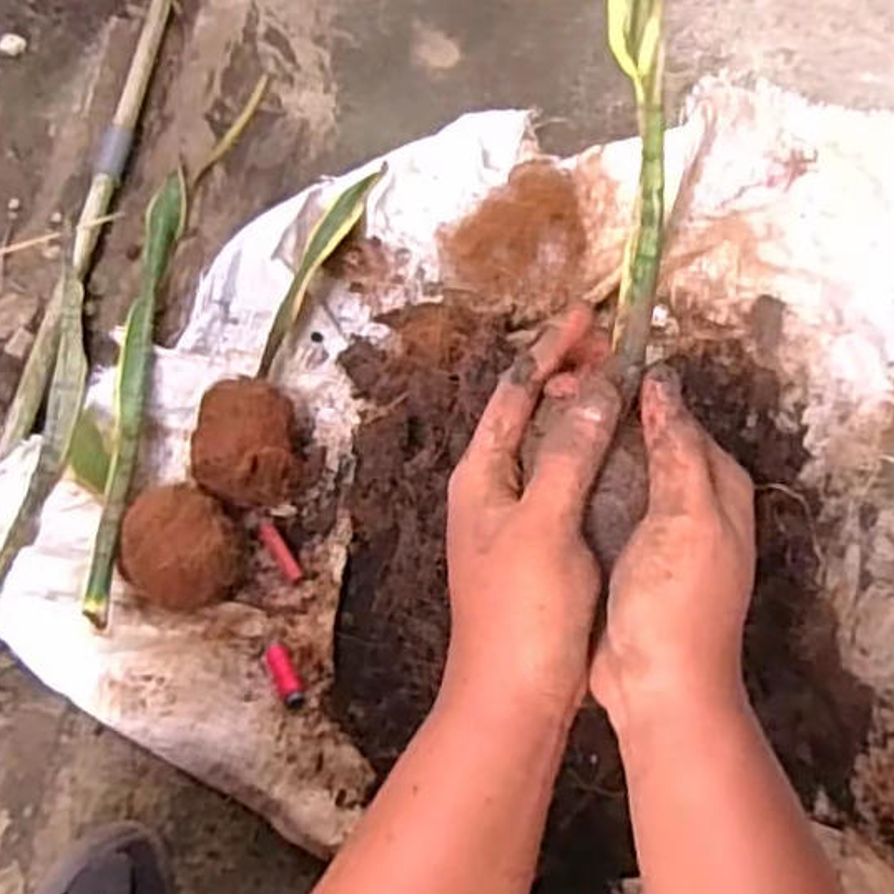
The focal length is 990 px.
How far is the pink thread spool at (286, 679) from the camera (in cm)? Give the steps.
Opposite edges: (271, 643), (297, 707)
Physical size ≈ 5.2 cm
Apparent size = √((297 − 271)² + (707 − 643)²) = 69 px
Distance from the camera = focal length × physical size / apparent size = 990 × 5.2 / 69 = 74.6 cm
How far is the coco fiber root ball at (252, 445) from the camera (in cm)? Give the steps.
Opposite edges: (245, 377), (245, 511)
Physical size ≈ 11.1 cm
Apparent size = 511 − 377 = 134 px
Distance from the camera = focal length × physical size / apparent size = 990 × 11.1 / 134 = 82.0 cm
